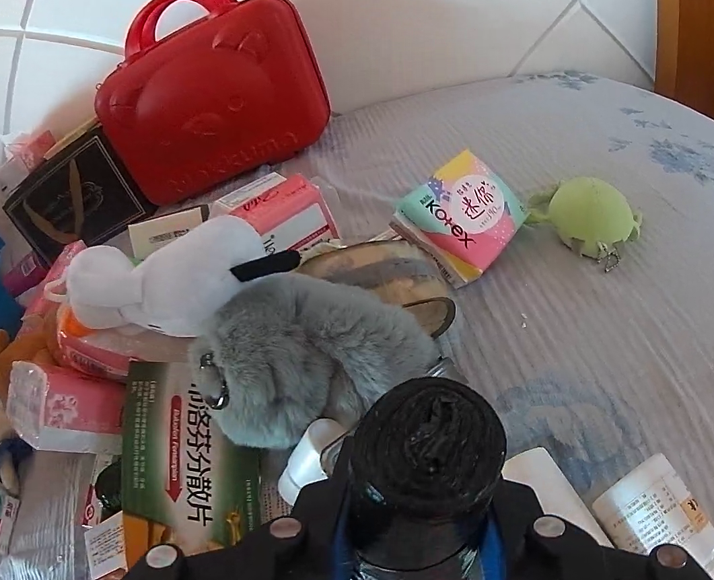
Q1. How far off is the spot at pixel (177, 440) from the spot at pixel (356, 105) in centimeters? Answer in a sentence.
A1. The spot at pixel (177, 440) lies at a distance from the spot at pixel (356, 105) of about 60.1 cm.

Q2. Say the depth of the spot at pixel (177, 440). (Unit: centimeters) Answer in a sentence.
A2. The estimated depth of the spot at pixel (177, 440) from the camera is 21.2 cm.

Q3. Along the viewing direction, how far away is the spot at pixel (363, 458) in centimeters? Answer in a sentence.
A3. Measured from the camera, the spot at pixel (363, 458) is 7.8 cm away.

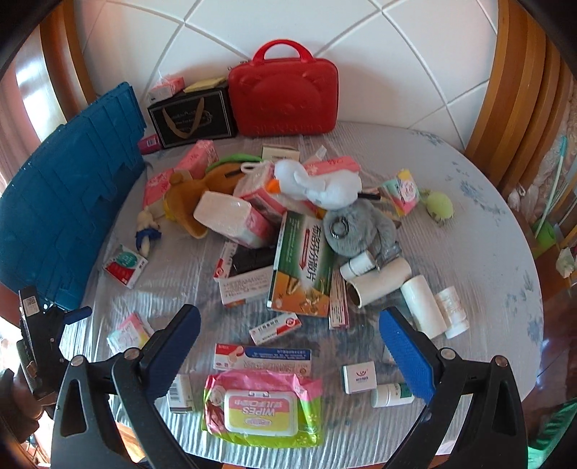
Q4. How far off is the spot at pixel (120, 118) from the spot at pixel (350, 333) in centimeters? Answer in a sentence.
A4. The spot at pixel (120, 118) lies at a distance from the spot at pixel (350, 333) of about 70.8 cm.

Q5. Say the depth of the spot at pixel (206, 184). (Unit: centimeters) Answer in a sentence.
A5. The estimated depth of the spot at pixel (206, 184) from the camera is 36.8 cm.

Q6. Along the viewing direction, how far away is the spot at pixel (206, 344) in centimeters? Answer in a sentence.
A6. Measured from the camera, the spot at pixel (206, 344) is 30.3 cm away.

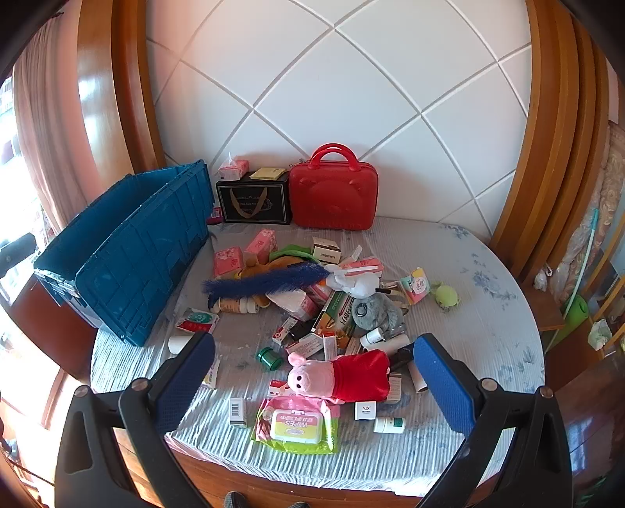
Q7. How far off is the spot at pixel (272, 85) from the spot at pixel (351, 361) in centimeters? Answer in a sentence.
A7. The spot at pixel (272, 85) lies at a distance from the spot at pixel (351, 361) of about 87.6 cm.

Q8. Say the depth of the spot at pixel (259, 415). (Unit: centimeters) Answer in a sentence.
A8. The estimated depth of the spot at pixel (259, 415) from the camera is 39.5 cm.

Q9. Along the viewing direction, how far away is the spot at pixel (490, 343) in centimeters? Answer in a sentence.
A9. Measured from the camera, the spot at pixel (490, 343) is 49.7 cm away.

